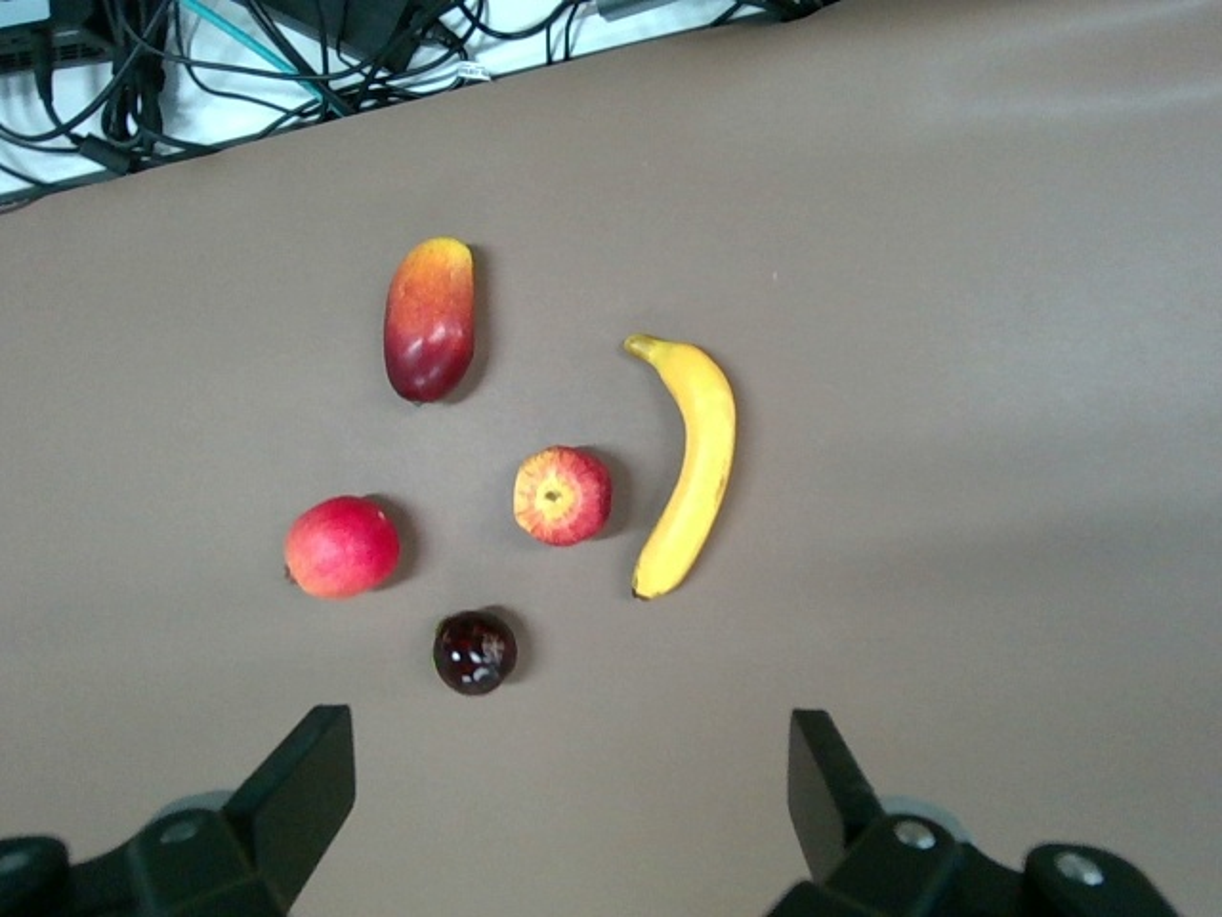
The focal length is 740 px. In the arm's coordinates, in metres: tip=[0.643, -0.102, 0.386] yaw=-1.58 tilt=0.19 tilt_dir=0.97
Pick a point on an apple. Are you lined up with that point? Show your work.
Apple: at (562, 488)
Going straight down, the gripper lands at: (684, 563)
Gap right in the picture ≈ -0.079 m
Gap up in the picture ≈ 0.054 m
Picture right, in the arm's axes = (cos(yaw), sin(yaw)) = (cos(-1.58), sin(-1.58)) = (-0.009, -1.000)
Picture up, in the arm's axes = (-sin(yaw), cos(yaw)) = (1.000, -0.009)
Move = gap right × picture right + gap up × picture up = -0.079 × (-0.009, -1.000) + 0.054 × (1.000, -0.009) = (0.055, 0.079) m
Target = tip + move = (0.643, -0.102) + (0.055, 0.079) = (0.698, -0.023) m
Distance to move = √(0.055² + 0.079²) = 0.096 m
Lined up (within 0.02 m)? 0.096 ≥ 0.02, so no
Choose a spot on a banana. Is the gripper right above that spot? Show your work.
Banana: at (694, 381)
Going straight down, the gripper lands at: (684, 563)
Gap right in the picture ≈ 0.010 m
Gap up in the picture ≈ 0.126 m
Picture right, in the arm's axes = (cos(yaw), sin(yaw)) = (cos(-1.58), sin(-1.58)) = (-0.009, -1.000)
Picture up, in the arm's axes = (-sin(yaw), cos(yaw)) = (1.000, -0.009)
Move = gap right × picture right + gap up × picture up = 0.010 × (-0.009, -1.000) + 0.126 × (1.000, -0.009) = (0.126, -0.011) m
Target = tip + move = (0.643, -0.102) + (0.126, -0.011) = (0.769, -0.113) m
Distance to move = √(0.126² + (-0.011)²) = 0.126 m
Lined up (within 0.02 m)? 0.126 ≥ 0.02, so no
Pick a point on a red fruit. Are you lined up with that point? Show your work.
Red fruit: at (340, 545)
Going straight down, the gripper lands at: (684, 563)
Gap right in the picture ≈ -0.242 m
Gap up in the picture ≈ 0.016 m
Picture right, in the arm's axes = (cos(yaw), sin(yaw)) = (cos(-1.58), sin(-1.58)) = (-0.009, -1.000)
Picture up, in the arm's axes = (-sin(yaw), cos(yaw)) = (1.000, -0.009)
Move = gap right × picture right + gap up × picture up = -0.242 × (-0.009, -1.000) + 0.016 × (1.000, -0.009) = (0.018, 0.242) m
Target = tip + move = (0.643, -0.102) + (0.018, 0.242) = (0.661, 0.140) m
Distance to move = √(0.018² + 0.242²) = 0.243 m
Lined up (within 0.02 m)? 0.243 ≥ 0.02, so no
